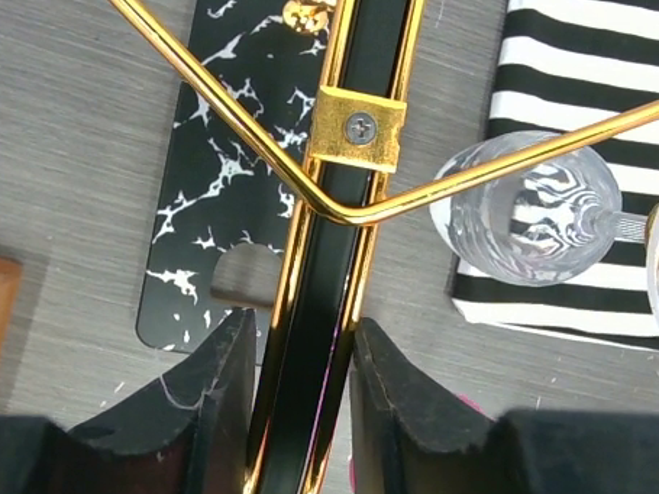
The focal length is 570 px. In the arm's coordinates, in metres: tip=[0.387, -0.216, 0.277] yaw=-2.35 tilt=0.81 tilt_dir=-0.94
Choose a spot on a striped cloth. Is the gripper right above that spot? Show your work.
Striped cloth: pixel (626, 35)
Where the gripper would land: (297, 328)
Gap right in the picture ≈ 0.280 m
Gap up in the picture ≈ 0.162 m
Picture right, in the arm's axes = (cos(yaw), sin(yaw)) = (cos(-2.35), sin(-2.35)) = (-0.703, -0.711)
Picture up, in the arm's axes = (-sin(yaw), cos(yaw)) = (0.711, -0.703)
Move = gap right * picture right + gap up * picture up = 0.280 * (-0.703, -0.711) + 0.162 * (0.711, -0.703) = (-0.082, -0.313) m
New position = tip + move = (0.387, -0.216) + (-0.082, -0.313) = (0.305, -0.529) m
Length of the move = sqrt((-0.082)^2 + (-0.313)^2) = 0.324 m
Lined up (within 0.02 m)? 0.324 >= 0.02, so no
